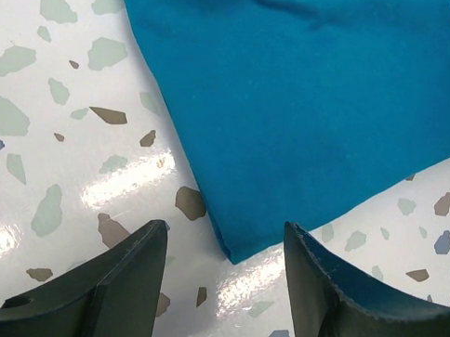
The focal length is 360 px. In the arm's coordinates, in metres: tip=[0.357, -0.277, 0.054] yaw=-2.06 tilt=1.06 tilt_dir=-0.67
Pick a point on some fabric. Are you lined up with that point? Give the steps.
Fabric: pixel (313, 66)
Going straight down, the gripper lands at: (201, 231)
Gap right in the image ≈ 0.066 m
Gap up in the image ≈ 0.101 m
Image right, in the arm's axes = (cos(yaw), sin(yaw)) = (cos(-2.06), sin(-2.06)) = (-0.470, -0.883)
Image up, in the arm's axes = (-sin(yaw), cos(yaw)) = (0.883, -0.470)
Move = gap right * image right + gap up * image up = 0.066 * (-0.470, -0.883) + 0.101 * (0.883, -0.470) = (0.058, -0.106) m
Goal = tip + move = (0.357, -0.277) + (0.058, -0.106) = (0.415, -0.383) m
Distance to move = sqrt(0.058^2 + (-0.106)^2) = 0.121 m
Lined up (within 0.02 m)? 0.121 >= 0.02, so no
